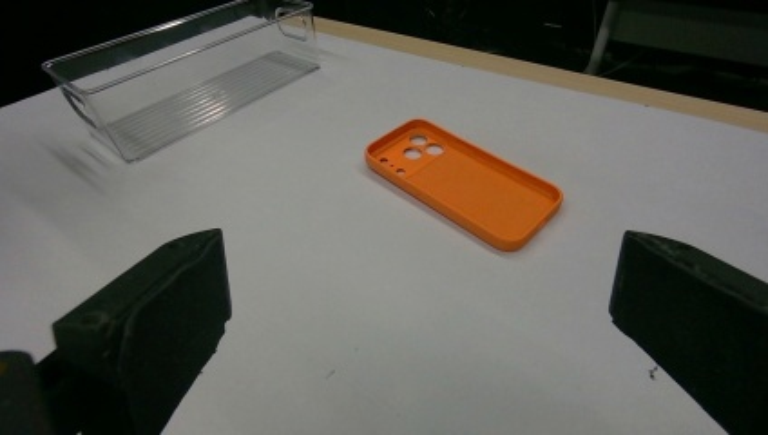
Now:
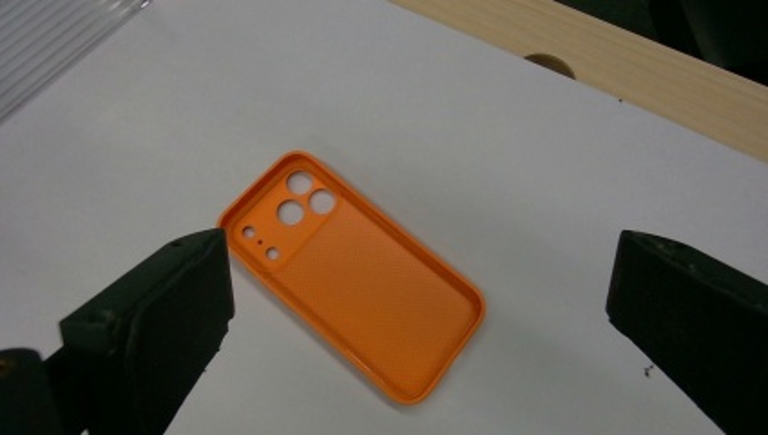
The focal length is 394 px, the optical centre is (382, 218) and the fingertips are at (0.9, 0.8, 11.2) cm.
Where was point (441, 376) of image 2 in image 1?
[530, 235]
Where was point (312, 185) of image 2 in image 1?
[427, 141]
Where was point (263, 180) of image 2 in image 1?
[395, 132]
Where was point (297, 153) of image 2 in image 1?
[419, 119]
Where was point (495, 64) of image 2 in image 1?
[552, 90]
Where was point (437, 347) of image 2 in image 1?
[526, 219]
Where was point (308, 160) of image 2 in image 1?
[427, 125]
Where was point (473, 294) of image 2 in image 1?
[552, 190]
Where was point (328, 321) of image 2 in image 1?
[442, 205]
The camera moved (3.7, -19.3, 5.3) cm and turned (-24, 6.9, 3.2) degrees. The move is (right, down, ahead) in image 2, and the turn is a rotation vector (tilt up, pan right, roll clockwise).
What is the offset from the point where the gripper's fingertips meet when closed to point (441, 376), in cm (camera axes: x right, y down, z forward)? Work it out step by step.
Same point in image 1: (530, 235)
Lens distortion: small
With the camera's turn undone = (530, 235) rotated by (24, -6.9, -3.2) degrees = (482, 58)
Parallax in y = 58 - 376 = -318 px
Pixels from centre = 58 - 218 = -160 px
Depth = (focal length × move down - pixels from centre × move ahead) / parallax = (394 × (-19.3) - (-160) × 5.3) / (-318) = (-7604.2 - (-848)) / (-318) = -6756.2 / (-318) = 21.2 cm
Right of the camera = (x - centre x) × depth / focal length = (441 - 382) × 21.2 / 394 = 3.2 cm
Down from the camera = (y - centre y) × depth / focal length = (376 - 218) × 21.2 / 394 = 8.5 cm
Offset = (right, down, depth) - fingertips = (3.2, 8.5, 21.2) - (0.9, 0.8, 11.2) = (2.3, 7.7, 10.0) cm
Between the fingers? no
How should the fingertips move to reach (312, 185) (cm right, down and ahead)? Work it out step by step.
Same point in image 1: (427, 141)
Lens distortion: small
With the camera's turn undone = (427, 141) rotated by (24, -6.9, -3.2) degrees = (372, -59)
Parallax in y = -59 - 185 = -244 px
Pixels from centre = -59 - 218 = -277 px
Depth = (focal length × move down - pixels from centre × move ahead) / parallax = (394 × (-19.3) - (-277) × 5.3) / (-244) = (-7604.2 - (-1468.1)) / (-244) = -6136.1 / (-244) = 25.1 cm
Right of the camera = (x - centre x) × depth / focal length = (312 - 382) × 25.1 / 394 = -4.5 cm
Down from the camera = (y - centre y) × depth / focal length = (185 - 218) × 25.1 / 394 = -2.1 cm
Offset = (right, down, depth) - fingertips = (-4.5, -2.1, 25.1) - (0.9, 0.8, 11.2) = (-5.4, -2.9, 13.9) cm
Between the fingers? no
